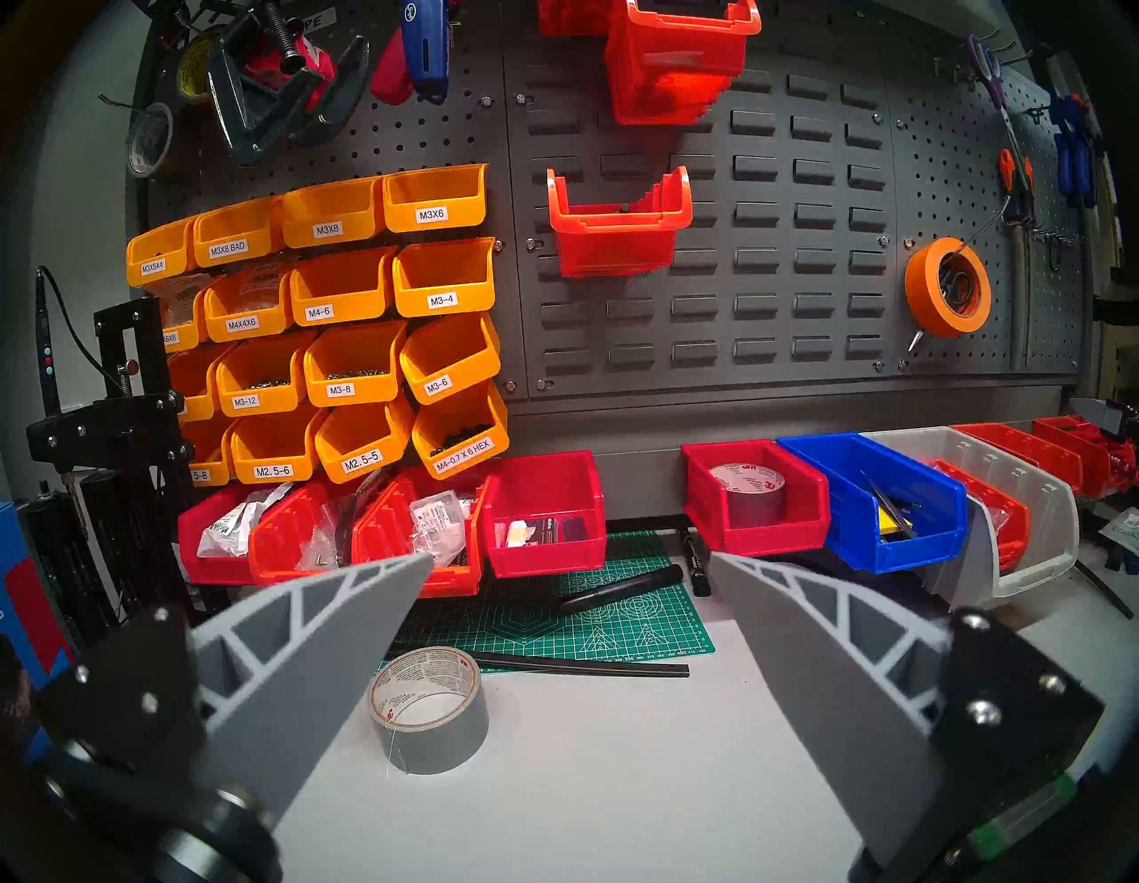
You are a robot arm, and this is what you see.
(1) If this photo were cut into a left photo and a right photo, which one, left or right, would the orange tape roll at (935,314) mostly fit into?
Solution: right
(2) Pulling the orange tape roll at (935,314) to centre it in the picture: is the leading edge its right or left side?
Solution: left
